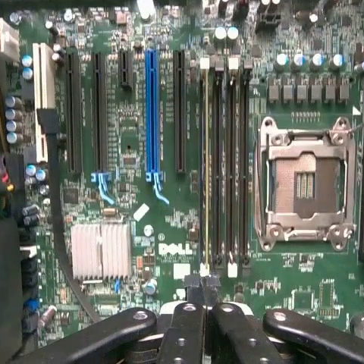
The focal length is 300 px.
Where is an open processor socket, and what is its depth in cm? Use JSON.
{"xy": [306, 182], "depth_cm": 22.7}
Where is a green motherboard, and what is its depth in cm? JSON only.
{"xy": [190, 220], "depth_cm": 23.5}
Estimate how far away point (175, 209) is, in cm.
23.5
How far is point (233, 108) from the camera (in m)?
0.23
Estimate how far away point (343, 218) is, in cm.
22.6
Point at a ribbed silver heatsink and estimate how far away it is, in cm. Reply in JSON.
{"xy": [100, 249], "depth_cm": 23.0}
